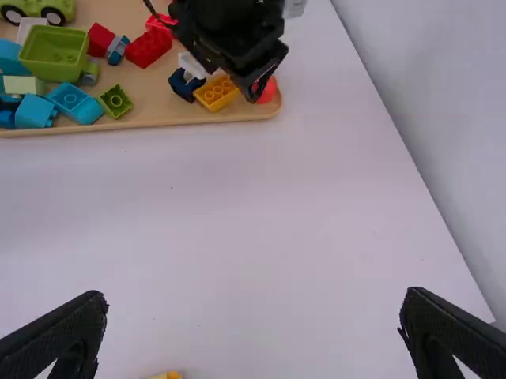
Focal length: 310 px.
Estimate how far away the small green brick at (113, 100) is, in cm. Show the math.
Actual size ≈ 3.4 cm
Edges: (107, 91), (124, 115)
Size in the image = √((124 - 107)² + (115 - 91)²) = 29 px
Distance = focal length · actual size / size in the image = 310 · 3.4 / 29 = 36.3 cm
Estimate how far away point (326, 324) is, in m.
0.331
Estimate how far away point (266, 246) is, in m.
0.358
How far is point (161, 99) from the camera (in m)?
0.421
